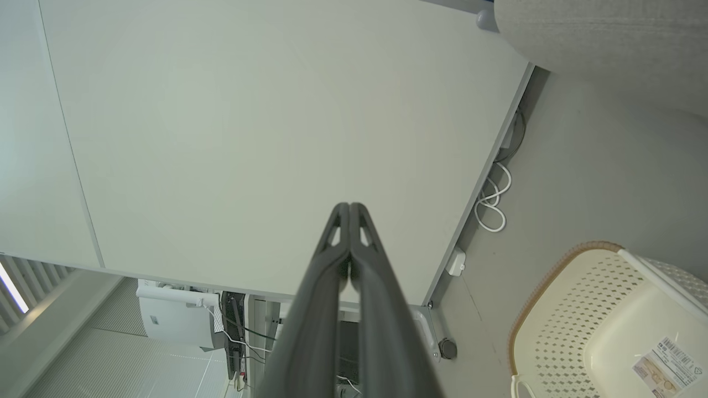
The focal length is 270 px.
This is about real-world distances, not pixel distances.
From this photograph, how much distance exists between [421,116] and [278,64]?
372 millimetres

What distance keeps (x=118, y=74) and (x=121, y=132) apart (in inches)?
5.95

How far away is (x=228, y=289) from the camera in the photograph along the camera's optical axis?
978 mm

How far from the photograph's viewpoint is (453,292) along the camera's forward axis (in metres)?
0.97

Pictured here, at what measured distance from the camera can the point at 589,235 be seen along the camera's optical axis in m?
0.51

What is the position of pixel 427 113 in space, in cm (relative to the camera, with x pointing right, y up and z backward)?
(19.4, 21.6, -69.0)

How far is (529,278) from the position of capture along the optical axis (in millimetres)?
637

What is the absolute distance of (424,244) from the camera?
0.90 meters

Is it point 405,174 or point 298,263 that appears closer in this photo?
point 405,174

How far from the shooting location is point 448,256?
91.5 cm

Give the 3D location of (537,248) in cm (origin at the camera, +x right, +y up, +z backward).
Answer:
(44.3, -12.3, -62.8)

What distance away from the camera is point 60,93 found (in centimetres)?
64.5

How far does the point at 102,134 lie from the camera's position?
0.70 metres

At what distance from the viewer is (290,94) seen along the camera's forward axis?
0.66 meters

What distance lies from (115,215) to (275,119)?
612 mm

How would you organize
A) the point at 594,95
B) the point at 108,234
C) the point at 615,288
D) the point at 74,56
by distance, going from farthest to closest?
the point at 108,234
the point at 74,56
the point at 594,95
the point at 615,288

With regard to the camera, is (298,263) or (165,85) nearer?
(165,85)

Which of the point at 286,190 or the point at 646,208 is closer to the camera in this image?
the point at 646,208

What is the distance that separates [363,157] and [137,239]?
78.2 centimetres

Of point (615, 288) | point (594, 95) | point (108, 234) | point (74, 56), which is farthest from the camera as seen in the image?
point (108, 234)

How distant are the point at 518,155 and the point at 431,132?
10.28 inches

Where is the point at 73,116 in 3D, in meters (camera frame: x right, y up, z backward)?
(-0.732, 0.211, -0.674)

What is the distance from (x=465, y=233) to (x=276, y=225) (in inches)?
25.68
